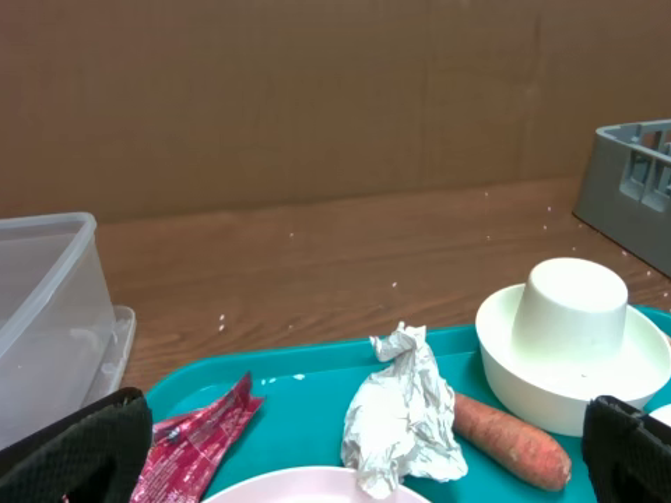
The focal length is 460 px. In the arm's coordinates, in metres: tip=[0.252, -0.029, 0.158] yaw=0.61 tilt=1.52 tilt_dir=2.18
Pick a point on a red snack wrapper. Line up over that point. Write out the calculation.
Red snack wrapper: at (195, 438)
Going straight down, the gripper lands: below the picture
Error right in the picture ~ -0.104 m
Error up in the picture ~ 0.111 m
Picture right, in the arm's axes = (cos(yaw), sin(yaw)) = (cos(0.61), sin(0.61)) = (0.820, 0.573)
Picture up, in the arm's axes = (-sin(yaw), cos(yaw)) = (-0.573, 0.820)
Move = error right * picture right + error up * picture up = -0.104 * (0.820, 0.573) + 0.111 * (-0.573, 0.820) = (-0.149, 0.031) m
Target = tip + move = (0.252, -0.029) + (-0.149, 0.031) = (0.103, 0.002) m
Distance to move = sqrt((-0.149)**2 + 0.031**2) = 0.152 m
Lined up before the move (within 0.02 m)? 0.152 >= 0.02, so no
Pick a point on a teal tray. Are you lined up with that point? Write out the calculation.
Teal tray: at (291, 438)
Going straight down, the gripper lands: below the picture
Error right in the picture ~ -0.052 m
Error up in the picture ~ 0.127 m
Picture right, in the arm's axes = (cos(yaw), sin(yaw)) = (cos(0.61), sin(0.61)) = (0.820, 0.573)
Picture up, in the arm's axes = (-sin(yaw), cos(yaw)) = (-0.573, 0.820)
Move = error right * picture right + error up * picture up = -0.052 * (0.820, 0.573) + 0.127 * (-0.573, 0.820) = (-0.115, 0.074) m
Target = tip + move = (0.252, -0.029) + (-0.115, 0.074) = (0.137, 0.045) m
Distance to move = sqrt((-0.115)**2 + 0.074**2) = 0.137 m
Lined up (within 0.02 m)? 0.137 >= 0.02, so no
